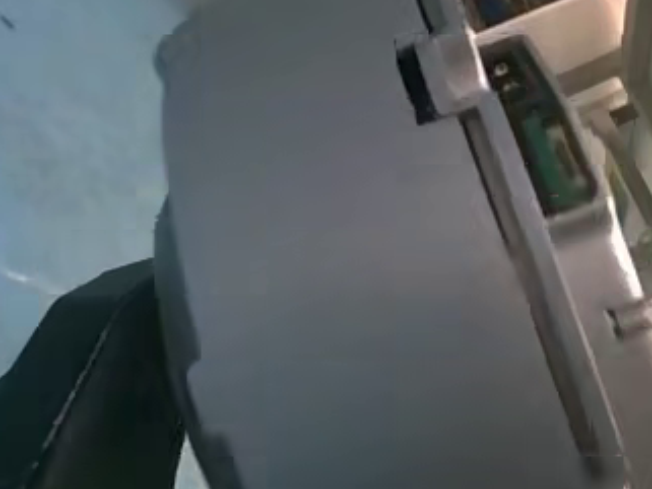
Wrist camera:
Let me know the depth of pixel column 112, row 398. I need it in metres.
roughly 0.077 metres

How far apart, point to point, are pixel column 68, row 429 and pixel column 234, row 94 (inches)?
roughly 1.3 inches

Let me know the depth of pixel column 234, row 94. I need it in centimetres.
roughly 8.0 centimetres

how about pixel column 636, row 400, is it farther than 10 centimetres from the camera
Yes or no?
no

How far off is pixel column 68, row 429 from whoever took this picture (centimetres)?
roughly 6.9 centimetres

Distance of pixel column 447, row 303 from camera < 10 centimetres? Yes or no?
yes

